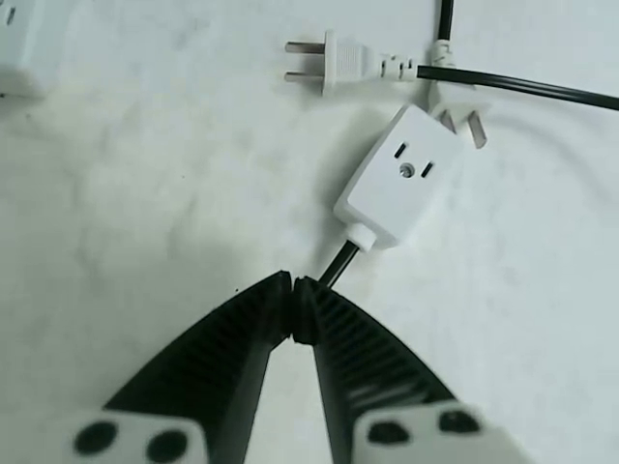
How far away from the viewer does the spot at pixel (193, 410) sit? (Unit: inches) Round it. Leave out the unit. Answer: 3
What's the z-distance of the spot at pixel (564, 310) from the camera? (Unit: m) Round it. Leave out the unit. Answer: 0.18
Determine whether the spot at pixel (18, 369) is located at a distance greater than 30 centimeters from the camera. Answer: No.
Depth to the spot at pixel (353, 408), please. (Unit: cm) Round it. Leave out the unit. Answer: 8
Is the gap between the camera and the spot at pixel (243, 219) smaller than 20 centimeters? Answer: Yes.
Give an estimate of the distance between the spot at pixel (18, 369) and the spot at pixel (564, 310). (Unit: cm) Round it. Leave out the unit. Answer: 21
